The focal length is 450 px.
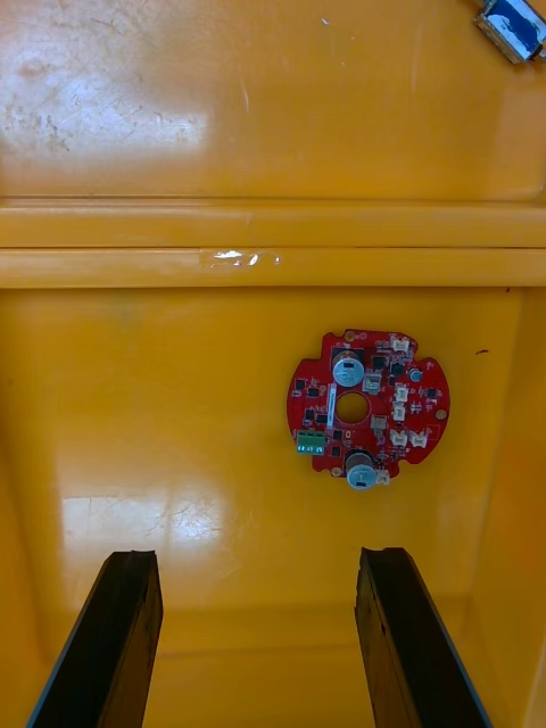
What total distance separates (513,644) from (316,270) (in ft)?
0.856

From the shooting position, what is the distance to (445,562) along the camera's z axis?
0.997 feet

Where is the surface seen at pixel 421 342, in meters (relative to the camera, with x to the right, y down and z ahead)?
(0.092, -0.006, 0.257)

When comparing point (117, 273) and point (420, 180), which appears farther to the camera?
point (420, 180)

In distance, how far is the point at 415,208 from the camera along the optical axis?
0.172 metres

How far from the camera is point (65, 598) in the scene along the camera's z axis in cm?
29.7

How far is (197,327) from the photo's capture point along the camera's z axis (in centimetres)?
24.8

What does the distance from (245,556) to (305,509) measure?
0.174 feet

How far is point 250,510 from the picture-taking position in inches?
11.19

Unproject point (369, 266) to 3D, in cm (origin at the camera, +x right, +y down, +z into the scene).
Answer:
(4.3, -3.4, 17.8)

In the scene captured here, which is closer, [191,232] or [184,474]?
[191,232]

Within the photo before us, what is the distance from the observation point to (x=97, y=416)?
26.1 cm

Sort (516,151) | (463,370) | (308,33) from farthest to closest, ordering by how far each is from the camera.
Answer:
1. (463,370)
2. (516,151)
3. (308,33)

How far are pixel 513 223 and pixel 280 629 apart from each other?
0.968 feet

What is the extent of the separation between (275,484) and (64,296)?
16.6 cm

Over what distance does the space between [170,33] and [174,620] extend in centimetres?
35.0

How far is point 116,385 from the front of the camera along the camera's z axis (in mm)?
256

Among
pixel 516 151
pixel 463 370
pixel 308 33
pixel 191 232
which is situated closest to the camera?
pixel 191 232

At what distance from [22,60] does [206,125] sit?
89 millimetres

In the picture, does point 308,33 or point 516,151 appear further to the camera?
point 516,151

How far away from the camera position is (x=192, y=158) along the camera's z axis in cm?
22.2

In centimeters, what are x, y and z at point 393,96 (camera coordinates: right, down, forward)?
(6.4, -12.7, 21.8)

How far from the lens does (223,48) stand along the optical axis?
209mm
